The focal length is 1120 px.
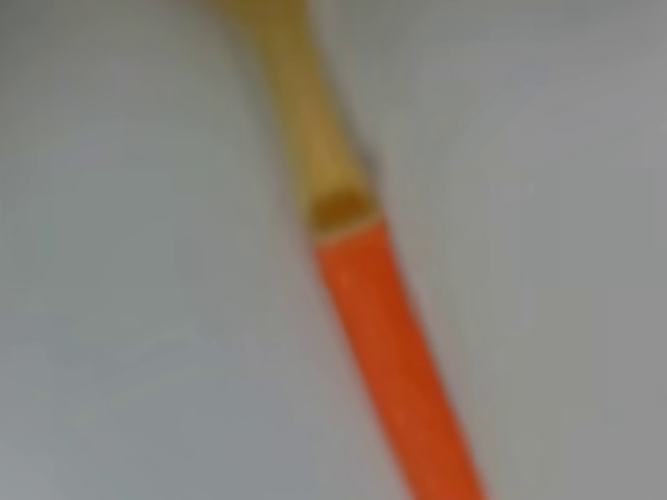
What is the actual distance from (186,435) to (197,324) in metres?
0.023

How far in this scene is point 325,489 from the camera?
237 millimetres

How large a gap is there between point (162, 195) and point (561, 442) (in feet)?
0.341

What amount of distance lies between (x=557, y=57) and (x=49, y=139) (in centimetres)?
10.3

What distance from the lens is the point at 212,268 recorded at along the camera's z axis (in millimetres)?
222

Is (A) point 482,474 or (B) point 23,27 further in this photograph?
(A) point 482,474

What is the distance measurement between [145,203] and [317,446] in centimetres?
6.3

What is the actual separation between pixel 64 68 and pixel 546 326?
0.113 metres

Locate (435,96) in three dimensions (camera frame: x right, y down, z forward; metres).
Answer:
(0.020, -0.031, 0.227)

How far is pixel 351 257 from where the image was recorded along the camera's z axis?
0.214 meters

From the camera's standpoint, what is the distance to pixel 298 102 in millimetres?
212

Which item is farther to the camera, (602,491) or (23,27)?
(602,491)

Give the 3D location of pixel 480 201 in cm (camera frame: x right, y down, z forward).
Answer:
(3.0, -1.0, 23.4)

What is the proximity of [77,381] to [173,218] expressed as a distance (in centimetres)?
3.7

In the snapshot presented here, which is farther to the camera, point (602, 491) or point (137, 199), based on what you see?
point (602, 491)

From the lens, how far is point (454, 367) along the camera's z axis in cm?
23.9

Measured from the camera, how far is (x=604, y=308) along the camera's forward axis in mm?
247

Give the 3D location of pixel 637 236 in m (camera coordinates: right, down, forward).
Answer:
(0.065, -0.003, 0.246)

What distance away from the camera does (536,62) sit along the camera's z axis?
0.232 m

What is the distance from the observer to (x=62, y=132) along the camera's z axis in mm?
209

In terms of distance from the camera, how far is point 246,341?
226 mm
